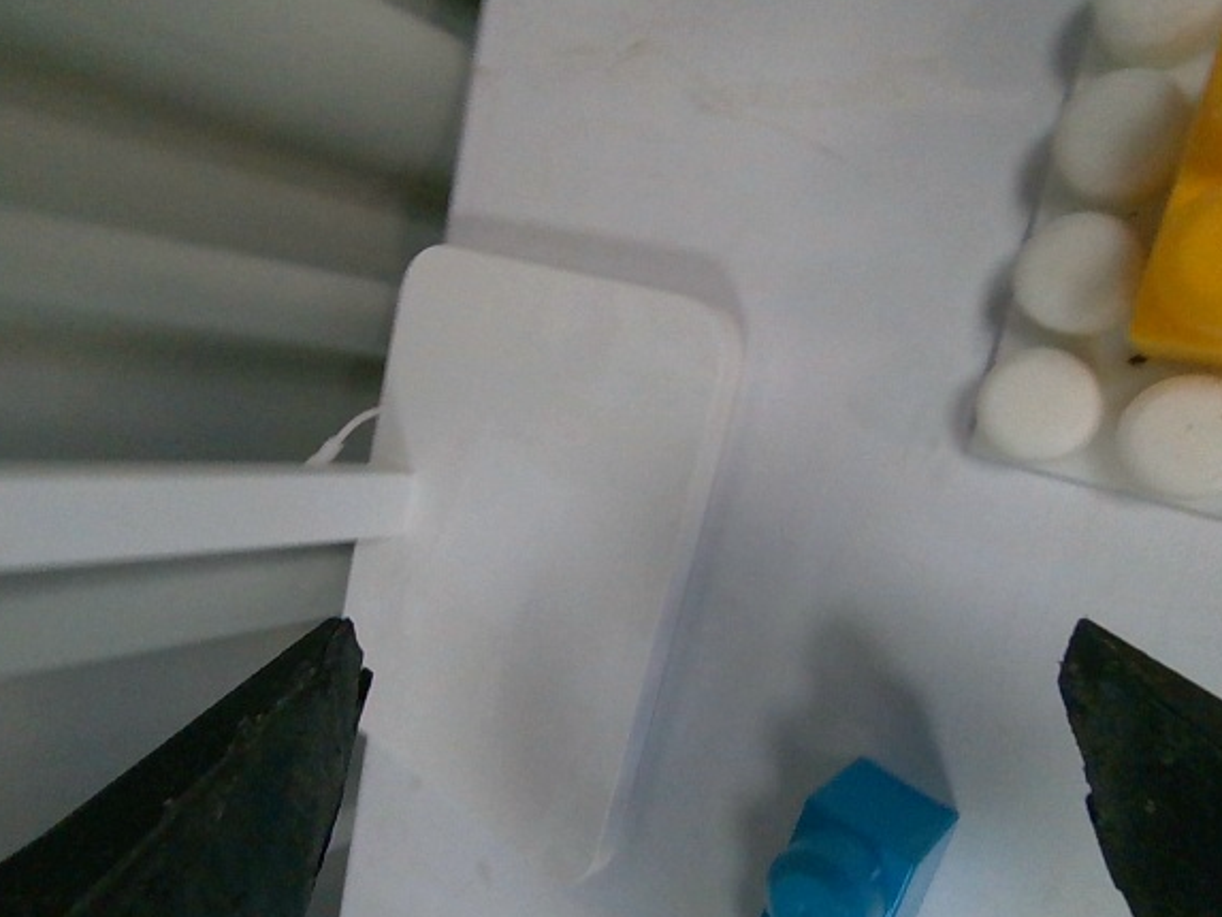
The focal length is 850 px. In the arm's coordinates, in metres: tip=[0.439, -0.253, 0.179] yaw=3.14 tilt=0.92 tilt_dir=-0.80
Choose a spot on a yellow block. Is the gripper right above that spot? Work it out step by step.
Yellow block: at (1218, 301)
Spot straight below the gripper: (1065, 606)
Offset right in the picture ≈ 0.043 m
Offset up in the picture ≈ 0.057 m
Picture right, in the arm's axes = (cos(yaw), sin(yaw)) = (cos(3.14), sin(3.14)) = (-1.000, 0.002)
Picture up, in the arm's axes = (-sin(yaw), cos(yaw)) = (-0.002, -1.000)
Move = offset right * picture right + offset up * picture up = 0.043 * (-1.000, 0.002) + 0.057 * (-0.002, -1.000) = (-0.043, -0.057) m
Target = tip + move = (0.439, -0.253) + (-0.043, -0.057) = (0.396, -0.310) m
Length of the move = sqrt((-0.043)^2 + (-0.057)^2) = 0.071 m
Lined up (within 0.02 m)? 0.071 >= 0.02, so no
